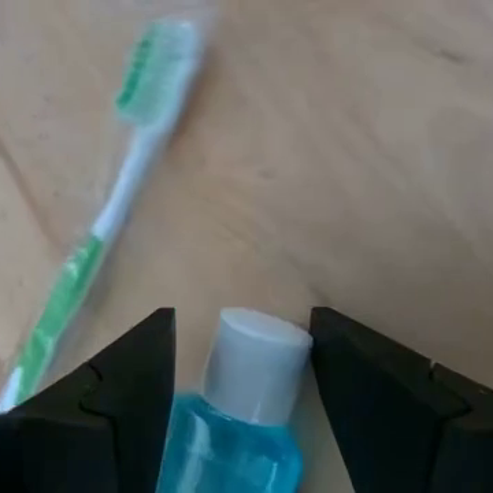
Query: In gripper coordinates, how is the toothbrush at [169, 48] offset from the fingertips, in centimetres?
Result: 1.9 left, 6.4 up, 2.9 forward
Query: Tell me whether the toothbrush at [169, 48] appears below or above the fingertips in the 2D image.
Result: above
